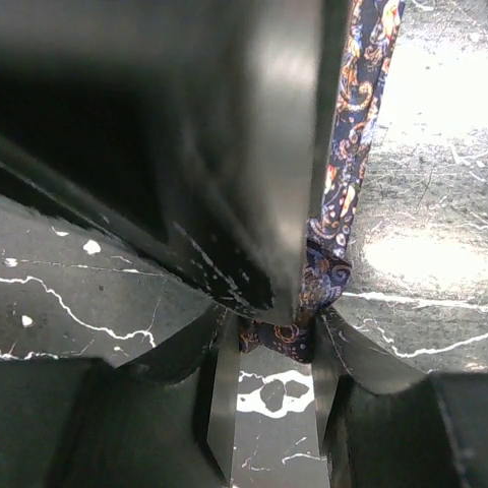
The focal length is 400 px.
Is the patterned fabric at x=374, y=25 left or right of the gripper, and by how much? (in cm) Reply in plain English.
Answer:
Taken left-right from the claw, the patterned fabric at x=374, y=25 is located 2.6 centimeters to the right.
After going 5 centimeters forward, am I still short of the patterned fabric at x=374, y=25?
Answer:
no
